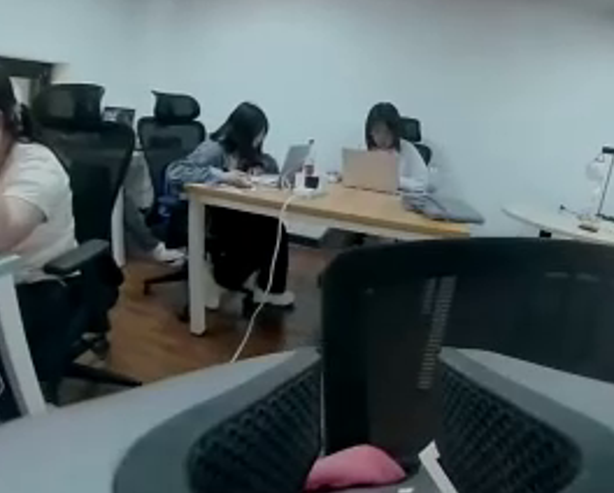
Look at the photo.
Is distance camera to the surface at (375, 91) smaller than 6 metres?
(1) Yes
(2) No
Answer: (1) Yes
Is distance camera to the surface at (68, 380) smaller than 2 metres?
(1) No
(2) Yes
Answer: (2) Yes
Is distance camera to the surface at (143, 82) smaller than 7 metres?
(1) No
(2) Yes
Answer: (2) Yes
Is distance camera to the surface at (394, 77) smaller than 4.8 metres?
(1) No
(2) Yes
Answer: (2) Yes
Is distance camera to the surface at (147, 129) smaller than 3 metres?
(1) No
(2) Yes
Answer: (2) Yes
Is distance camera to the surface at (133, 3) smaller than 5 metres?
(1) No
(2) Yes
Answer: (2) Yes
